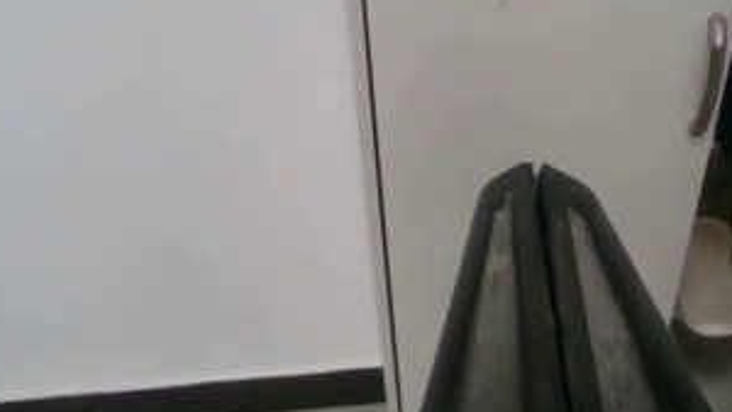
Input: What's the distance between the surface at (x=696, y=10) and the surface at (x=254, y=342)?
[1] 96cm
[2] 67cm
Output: 2
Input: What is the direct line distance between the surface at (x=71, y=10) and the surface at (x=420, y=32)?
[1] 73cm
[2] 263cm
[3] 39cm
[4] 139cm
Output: 3
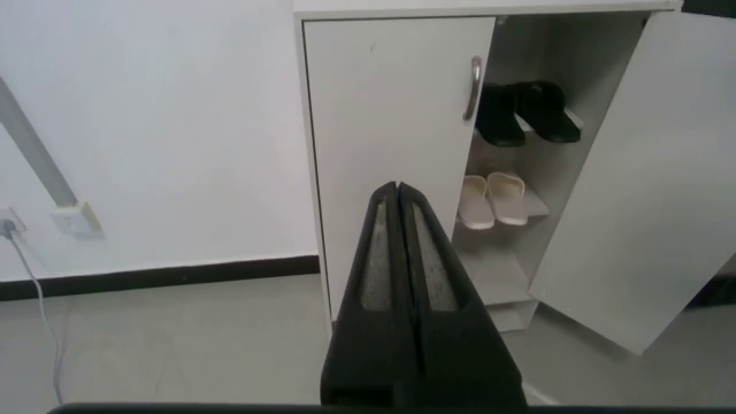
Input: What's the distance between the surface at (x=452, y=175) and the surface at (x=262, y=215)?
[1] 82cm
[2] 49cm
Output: 2
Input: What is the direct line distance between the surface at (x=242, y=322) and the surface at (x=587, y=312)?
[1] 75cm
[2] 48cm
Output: 1
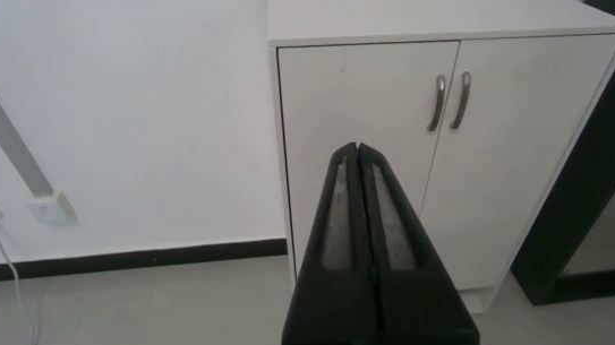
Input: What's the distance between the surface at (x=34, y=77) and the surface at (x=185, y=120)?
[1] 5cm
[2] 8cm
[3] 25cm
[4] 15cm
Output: 3
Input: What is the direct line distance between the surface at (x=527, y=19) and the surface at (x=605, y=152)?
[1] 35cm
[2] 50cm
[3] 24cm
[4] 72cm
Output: 1
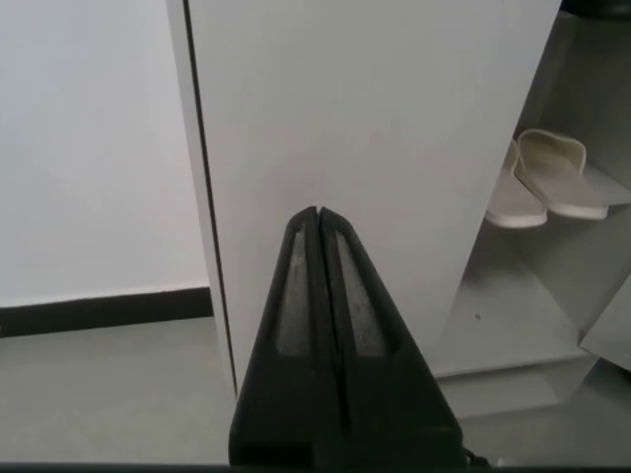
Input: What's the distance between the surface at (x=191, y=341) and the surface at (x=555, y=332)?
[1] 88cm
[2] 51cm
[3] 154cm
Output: 2
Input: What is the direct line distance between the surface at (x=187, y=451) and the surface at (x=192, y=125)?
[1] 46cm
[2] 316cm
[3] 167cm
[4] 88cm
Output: 1
